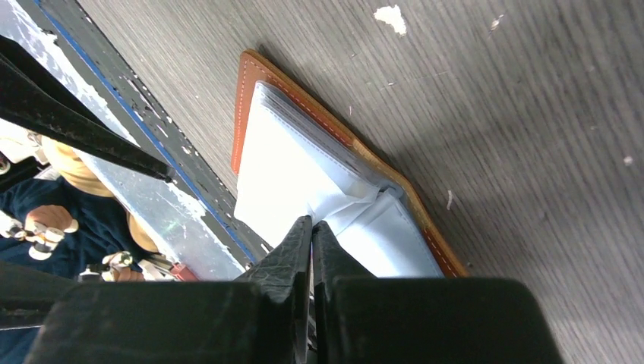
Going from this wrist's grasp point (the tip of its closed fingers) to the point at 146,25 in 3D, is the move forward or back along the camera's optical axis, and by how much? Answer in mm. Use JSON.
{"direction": "forward", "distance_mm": 29}

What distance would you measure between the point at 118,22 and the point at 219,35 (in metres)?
0.10

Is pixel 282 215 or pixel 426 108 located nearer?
pixel 426 108

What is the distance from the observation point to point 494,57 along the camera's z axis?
81 mm

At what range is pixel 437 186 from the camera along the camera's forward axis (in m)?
0.12

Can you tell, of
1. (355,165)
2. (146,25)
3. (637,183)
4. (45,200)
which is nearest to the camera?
(637,183)

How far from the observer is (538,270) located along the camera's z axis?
11.3cm

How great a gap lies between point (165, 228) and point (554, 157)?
549 millimetres

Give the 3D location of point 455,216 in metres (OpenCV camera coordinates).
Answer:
(0.051, 0.011, 0.122)

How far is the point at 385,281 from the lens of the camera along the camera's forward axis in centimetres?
3.5

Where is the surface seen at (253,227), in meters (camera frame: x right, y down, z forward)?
(-0.038, 0.024, 0.193)

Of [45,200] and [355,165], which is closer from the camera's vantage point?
[355,165]

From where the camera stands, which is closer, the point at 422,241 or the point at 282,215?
the point at 422,241

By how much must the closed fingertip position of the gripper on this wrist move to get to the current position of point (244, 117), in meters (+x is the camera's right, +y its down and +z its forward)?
(-0.034, -0.052, 0.014)

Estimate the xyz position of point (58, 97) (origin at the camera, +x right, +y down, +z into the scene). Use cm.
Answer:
(-9.5, -3.3, 11.9)

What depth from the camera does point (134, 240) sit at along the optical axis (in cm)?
90.6

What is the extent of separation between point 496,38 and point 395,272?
0.09m

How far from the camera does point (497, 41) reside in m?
0.08

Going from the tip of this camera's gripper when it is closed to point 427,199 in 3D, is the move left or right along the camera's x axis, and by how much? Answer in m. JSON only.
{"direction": "right", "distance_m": 0.045}

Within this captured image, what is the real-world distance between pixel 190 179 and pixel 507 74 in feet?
0.90

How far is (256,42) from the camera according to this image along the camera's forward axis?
0.13 metres

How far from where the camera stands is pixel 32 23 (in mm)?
291

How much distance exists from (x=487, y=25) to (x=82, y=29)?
279 millimetres

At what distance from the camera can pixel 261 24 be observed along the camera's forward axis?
0.405ft

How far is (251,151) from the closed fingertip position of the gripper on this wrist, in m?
0.04

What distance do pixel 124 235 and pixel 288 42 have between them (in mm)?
988

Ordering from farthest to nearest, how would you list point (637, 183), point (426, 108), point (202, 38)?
1. point (202, 38)
2. point (426, 108)
3. point (637, 183)
